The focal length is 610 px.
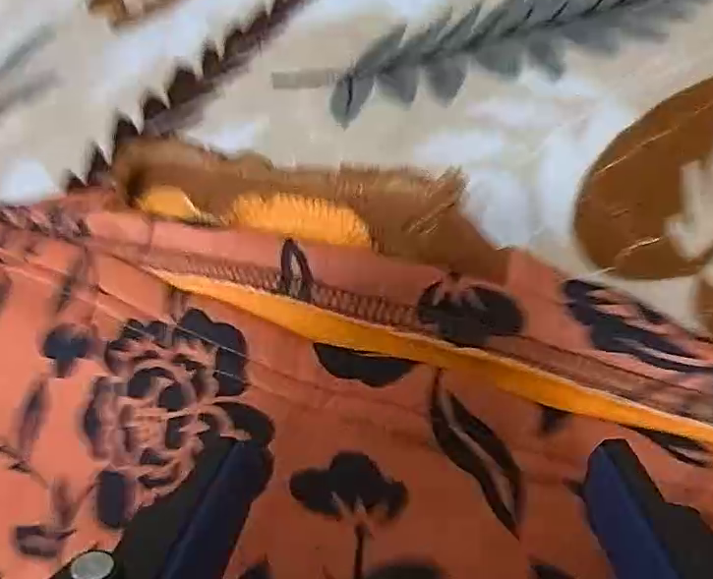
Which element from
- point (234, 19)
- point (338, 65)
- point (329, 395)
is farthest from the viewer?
point (234, 19)

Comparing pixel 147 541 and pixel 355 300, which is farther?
pixel 355 300

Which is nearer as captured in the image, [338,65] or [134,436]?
[134,436]

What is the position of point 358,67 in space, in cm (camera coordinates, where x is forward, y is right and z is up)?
(26.9, 0.0, 10.3)

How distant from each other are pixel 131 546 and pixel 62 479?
4.94 inches

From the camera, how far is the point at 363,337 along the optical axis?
178 millimetres

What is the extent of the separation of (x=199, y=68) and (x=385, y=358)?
21.7 cm

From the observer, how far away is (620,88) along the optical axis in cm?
22.0

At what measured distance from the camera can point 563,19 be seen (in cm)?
24.8

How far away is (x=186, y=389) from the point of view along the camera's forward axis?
18.8 cm

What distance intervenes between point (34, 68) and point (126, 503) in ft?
1.160

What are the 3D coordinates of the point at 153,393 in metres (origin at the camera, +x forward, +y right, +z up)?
(0.190, -0.067, -0.034)

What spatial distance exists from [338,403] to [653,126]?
0.515 ft

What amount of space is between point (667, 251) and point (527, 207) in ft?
0.170

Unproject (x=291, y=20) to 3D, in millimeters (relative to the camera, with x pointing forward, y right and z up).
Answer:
(309, -38, 147)

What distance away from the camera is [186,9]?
34.9cm

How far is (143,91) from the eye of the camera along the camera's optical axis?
317 millimetres

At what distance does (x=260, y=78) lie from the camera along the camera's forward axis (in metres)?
0.289

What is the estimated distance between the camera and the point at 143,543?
8.6 cm

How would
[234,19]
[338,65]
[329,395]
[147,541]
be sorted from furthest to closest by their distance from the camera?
1. [234,19]
2. [338,65]
3. [329,395]
4. [147,541]

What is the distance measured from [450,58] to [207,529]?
224 mm

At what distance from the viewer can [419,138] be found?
235mm

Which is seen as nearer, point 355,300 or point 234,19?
point 355,300
